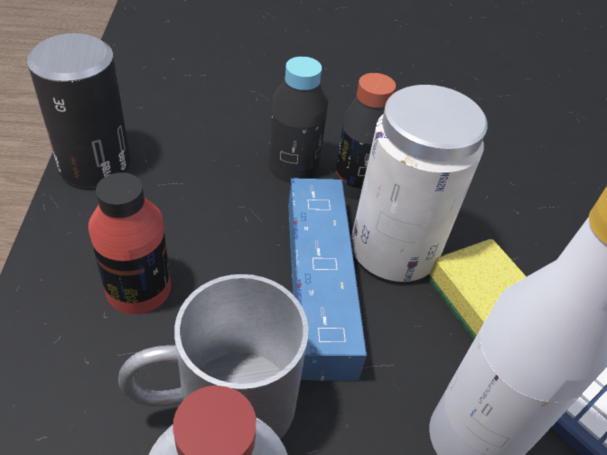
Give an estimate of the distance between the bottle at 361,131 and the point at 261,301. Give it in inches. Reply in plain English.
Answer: Measured point to point, the bottle at 361,131 and the point at 261,301 are 7.5 in apart.
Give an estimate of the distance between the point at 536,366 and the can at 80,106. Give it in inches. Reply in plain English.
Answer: Measured point to point, the point at 536,366 and the can at 80,106 are 14.9 in apart.
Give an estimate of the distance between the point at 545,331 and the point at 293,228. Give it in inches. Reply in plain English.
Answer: Measured point to point, the point at 545,331 and the point at 293,228 are 9.6 in apart.
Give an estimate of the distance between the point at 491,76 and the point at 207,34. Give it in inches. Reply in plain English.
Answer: Measured point to point, the point at 491,76 and the point at 207,34 are 13.7 in apart.
